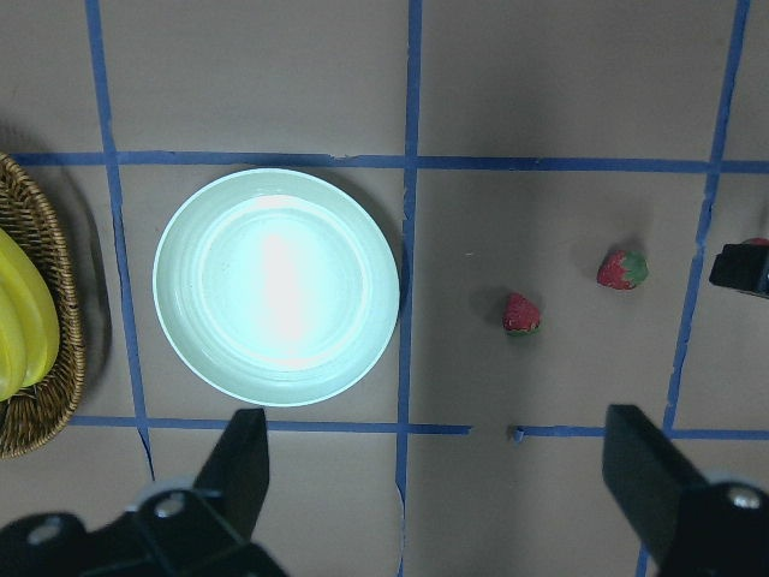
With the gripper as reference, the strawberry at (623, 271) sits to the right.
The lateral correction needed for the pale mint plate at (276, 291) is to the left.
The strawberry at (623, 271) lies ahead of the gripper tips, along the gripper axis, by 28.4 cm.
